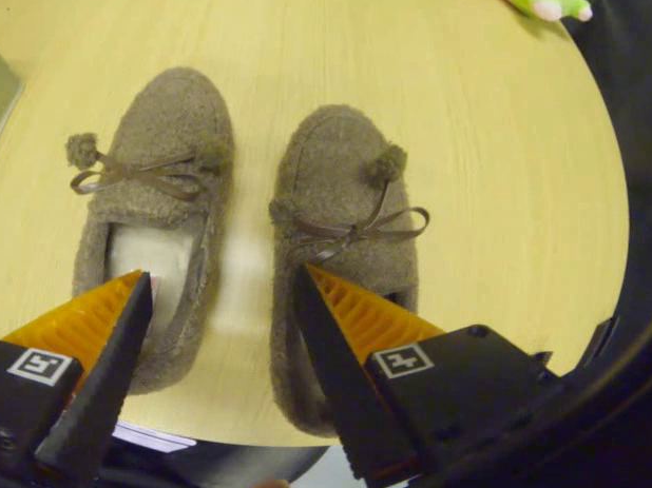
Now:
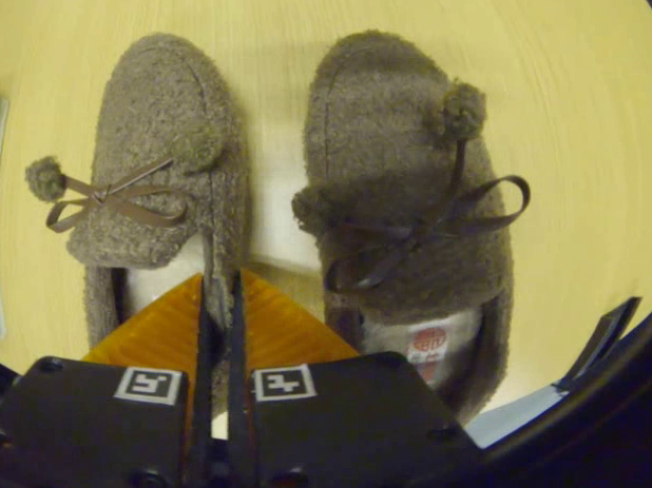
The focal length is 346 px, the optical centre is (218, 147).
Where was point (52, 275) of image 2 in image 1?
[22, 246]
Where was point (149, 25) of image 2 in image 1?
[171, 57]
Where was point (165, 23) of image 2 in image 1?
[185, 59]
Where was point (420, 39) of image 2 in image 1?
[379, 119]
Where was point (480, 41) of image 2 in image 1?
[427, 125]
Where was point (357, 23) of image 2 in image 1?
[335, 97]
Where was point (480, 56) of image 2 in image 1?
[423, 136]
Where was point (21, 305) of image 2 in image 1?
out of view
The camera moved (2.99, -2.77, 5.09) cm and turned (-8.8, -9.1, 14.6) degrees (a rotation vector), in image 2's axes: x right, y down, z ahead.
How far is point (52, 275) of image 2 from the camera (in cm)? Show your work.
In image 1: (22, 246)
Lens distortion: too large to triangulate
Estimated depth ≈ 22.9 cm
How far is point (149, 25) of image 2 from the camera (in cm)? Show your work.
In image 1: (171, 57)
Lens distortion: too large to triangulate
Estimated depth ≈ 25.9 cm
